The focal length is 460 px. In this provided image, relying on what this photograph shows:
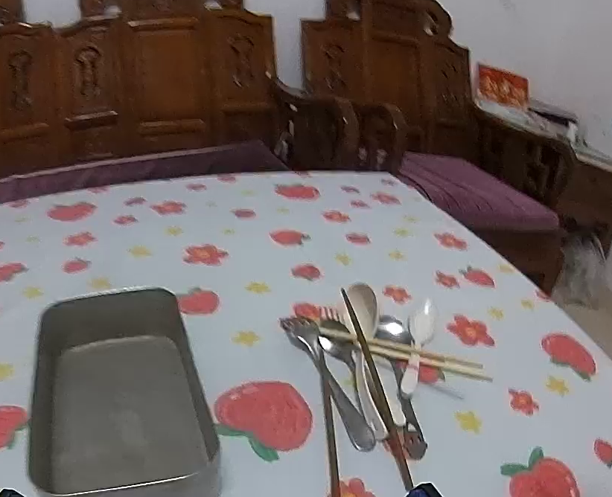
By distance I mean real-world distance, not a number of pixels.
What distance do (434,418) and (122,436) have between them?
0.260m

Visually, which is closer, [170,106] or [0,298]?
[0,298]

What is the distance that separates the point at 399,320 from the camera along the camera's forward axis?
45.3 cm

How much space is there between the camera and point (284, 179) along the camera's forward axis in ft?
2.832

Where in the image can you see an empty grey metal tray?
(196,422)

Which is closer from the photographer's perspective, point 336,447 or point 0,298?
point 336,447

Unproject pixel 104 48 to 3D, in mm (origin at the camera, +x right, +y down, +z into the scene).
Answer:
(-584, -671, 1261)

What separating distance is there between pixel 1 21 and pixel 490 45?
179.4 cm

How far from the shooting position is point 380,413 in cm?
35.7

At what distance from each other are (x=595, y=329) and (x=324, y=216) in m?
1.446

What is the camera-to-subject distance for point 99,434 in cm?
29.9

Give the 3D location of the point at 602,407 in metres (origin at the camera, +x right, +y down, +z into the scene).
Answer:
(0.337, 0.144, 0.407)

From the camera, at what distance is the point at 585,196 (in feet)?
5.050

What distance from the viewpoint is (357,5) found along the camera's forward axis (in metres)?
1.511

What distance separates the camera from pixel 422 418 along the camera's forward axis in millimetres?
363

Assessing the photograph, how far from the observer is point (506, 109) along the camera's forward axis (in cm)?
176.8

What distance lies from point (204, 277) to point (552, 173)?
131.2 centimetres

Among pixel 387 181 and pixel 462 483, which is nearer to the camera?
pixel 462 483
